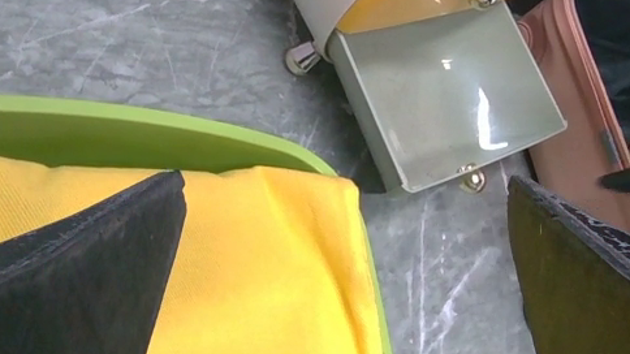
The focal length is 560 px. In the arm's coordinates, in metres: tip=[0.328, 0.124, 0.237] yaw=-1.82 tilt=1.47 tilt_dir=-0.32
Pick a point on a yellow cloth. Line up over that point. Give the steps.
Yellow cloth: at (264, 350)
Going straight down, the gripper lands at: (132, 330)
Error right in the picture: about 0.044 m
Error up in the picture: about -0.017 m
Picture right, in the arm's axes = (cos(yaw), sin(yaw)) = (cos(-1.82), sin(-1.82)) = (-0.247, -0.969)
Picture up, in the arm's axes = (-sin(yaw), cos(yaw)) = (0.969, -0.247)
Move = error right * picture right + error up * picture up = 0.044 * (-0.247, -0.969) + (-0.017) * (0.969, -0.247) = (-0.027, -0.038) m
New position = tip + move = (0.328, 0.124) + (-0.027, -0.038) = (0.301, 0.086) m
Length of the move = sqrt((-0.027)^2 + (-0.038)^2) = 0.047 m
Already lined up (within 0.02 m)? 0.047 >= 0.02, so no
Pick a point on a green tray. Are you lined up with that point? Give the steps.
Green tray: at (55, 132)
Going straight down, the gripper lands at: (132, 330)
Error right in the picture: about -0.070 m
Error up in the picture: about 0.067 m
Picture right, in the arm's axes = (cos(yaw), sin(yaw)) = (cos(-1.82), sin(-1.82)) = (-0.247, -0.969)
Picture up, in the arm's axes = (-sin(yaw), cos(yaw)) = (0.969, -0.247)
Move = error right * picture right + error up * picture up = -0.070 * (-0.247, -0.969) + 0.067 * (0.969, -0.247) = (0.082, 0.051) m
New position = tip + move = (0.328, 0.124) + (0.082, 0.051) = (0.410, 0.175) m
Length of the move = sqrt(0.082^2 + 0.051^2) = 0.097 m
Lined up (within 0.02 m)? 0.097 >= 0.02, so no
